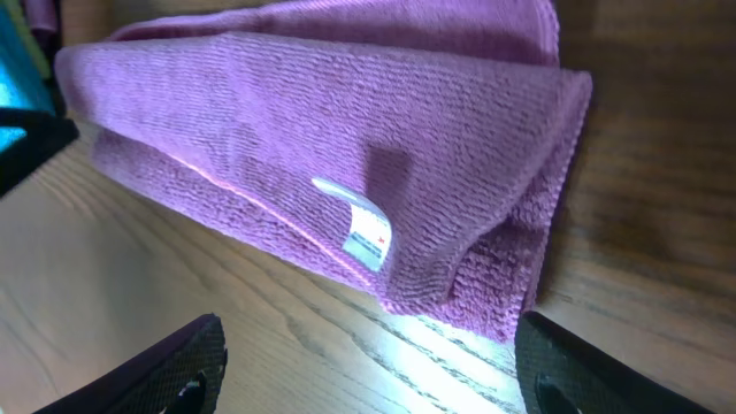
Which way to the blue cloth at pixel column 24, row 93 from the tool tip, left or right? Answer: left
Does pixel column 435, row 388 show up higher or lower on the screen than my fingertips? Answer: lower
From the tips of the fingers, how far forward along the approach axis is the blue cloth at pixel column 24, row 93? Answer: 27.2 cm
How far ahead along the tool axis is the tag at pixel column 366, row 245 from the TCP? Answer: 4.0 cm
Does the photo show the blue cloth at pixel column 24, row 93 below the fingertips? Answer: no
